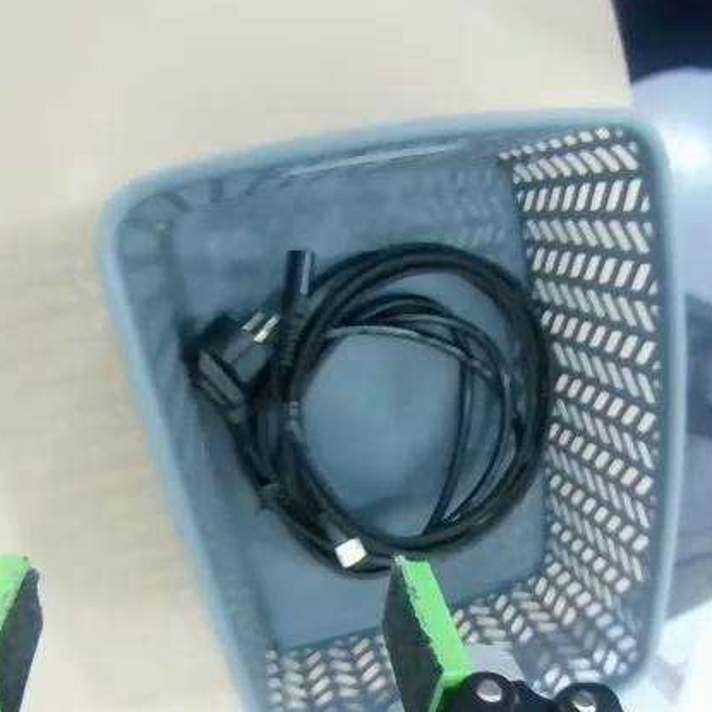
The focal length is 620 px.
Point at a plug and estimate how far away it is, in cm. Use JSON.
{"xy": [234, 354], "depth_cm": 29.9}
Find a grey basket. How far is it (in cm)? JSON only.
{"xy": [558, 198], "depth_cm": 28.2}
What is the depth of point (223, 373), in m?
0.301
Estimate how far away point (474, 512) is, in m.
0.333
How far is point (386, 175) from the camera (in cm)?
31.1
